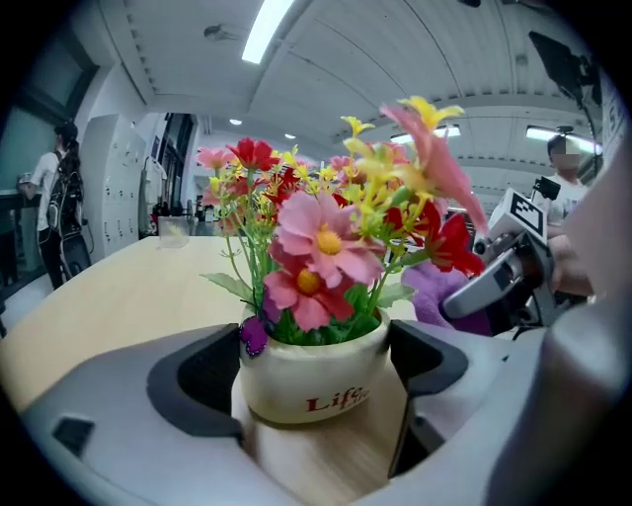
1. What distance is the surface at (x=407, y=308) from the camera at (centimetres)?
28.2
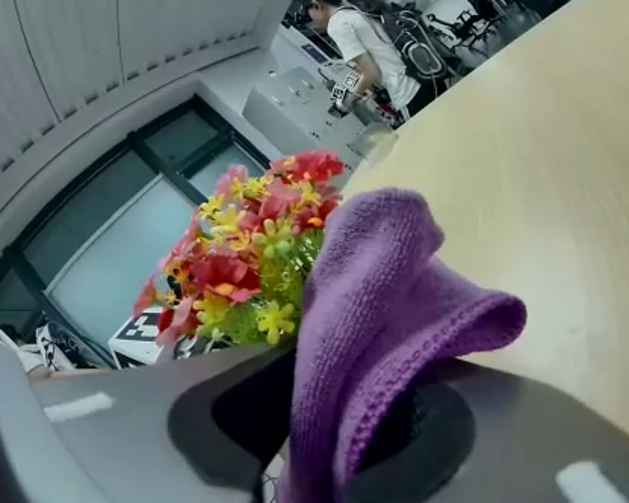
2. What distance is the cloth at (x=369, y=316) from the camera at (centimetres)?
7.1
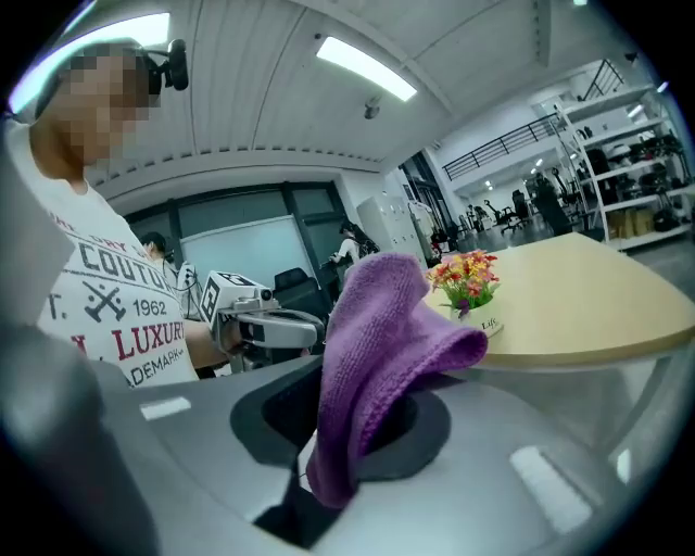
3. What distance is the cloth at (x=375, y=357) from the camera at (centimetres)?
6.8
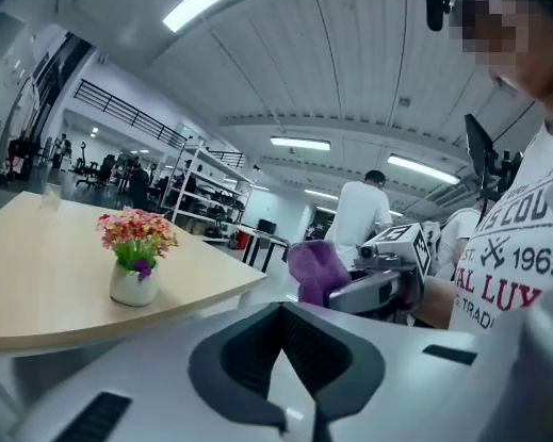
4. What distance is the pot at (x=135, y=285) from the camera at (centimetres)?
25.8
